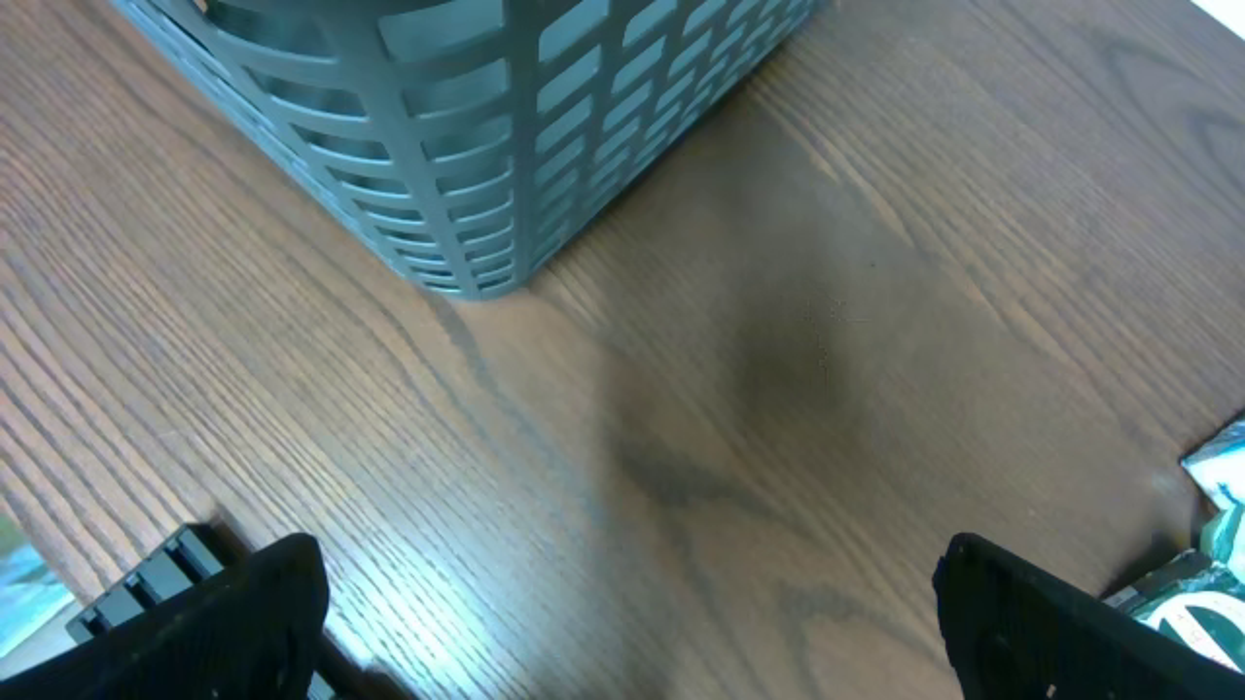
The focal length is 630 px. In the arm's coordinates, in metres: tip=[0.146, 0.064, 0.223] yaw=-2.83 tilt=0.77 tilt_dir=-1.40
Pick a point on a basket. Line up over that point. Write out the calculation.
Basket: at (460, 117)
Where the gripper would land: (562, 557)
Error right in the image ≈ -0.037 m
Error up in the image ≈ 0.107 m
Image right, in the arm's axes = (cos(yaw), sin(yaw)) = (cos(-2.83), sin(-2.83)) = (-0.952, -0.307)
Image up, in the arm's axes = (-sin(yaw), cos(yaw)) = (0.307, -0.952)
Move = error right × image right + error up × image up = -0.037 × (-0.952, -0.307) + 0.107 × (0.307, -0.952) = (0.068, -0.091) m
Target = tip + move = (0.146, 0.064) + (0.068, -0.091) = (0.214, -0.027) m
Distance to move = √(0.068² + (-0.091)²) = 0.114 m
Lined up to begin with (within 0.02 m)? 0.114 ≥ 0.02, so no
